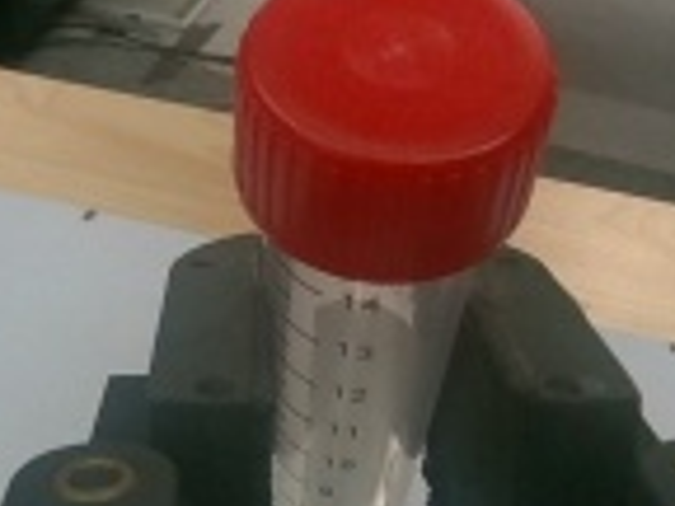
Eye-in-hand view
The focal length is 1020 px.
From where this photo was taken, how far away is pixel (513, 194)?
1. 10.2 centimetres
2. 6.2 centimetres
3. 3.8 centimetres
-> 2
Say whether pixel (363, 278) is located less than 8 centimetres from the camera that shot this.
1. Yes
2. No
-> 1
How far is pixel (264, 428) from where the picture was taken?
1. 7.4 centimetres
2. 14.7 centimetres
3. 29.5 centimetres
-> 1
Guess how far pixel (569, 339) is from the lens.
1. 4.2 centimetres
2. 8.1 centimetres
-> 2
